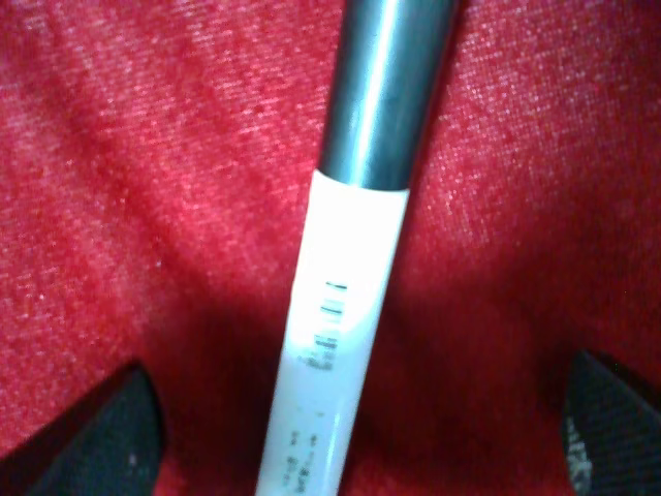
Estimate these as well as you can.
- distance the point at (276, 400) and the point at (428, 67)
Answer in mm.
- Close to 57 mm.
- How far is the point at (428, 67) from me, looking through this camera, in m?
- Its depth is about 0.08 m.
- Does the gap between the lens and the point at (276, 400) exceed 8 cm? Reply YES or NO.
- YES.
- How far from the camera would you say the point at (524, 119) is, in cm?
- Depth: 10 cm.
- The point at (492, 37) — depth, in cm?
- 9 cm.
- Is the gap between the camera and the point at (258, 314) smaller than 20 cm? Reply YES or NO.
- YES.
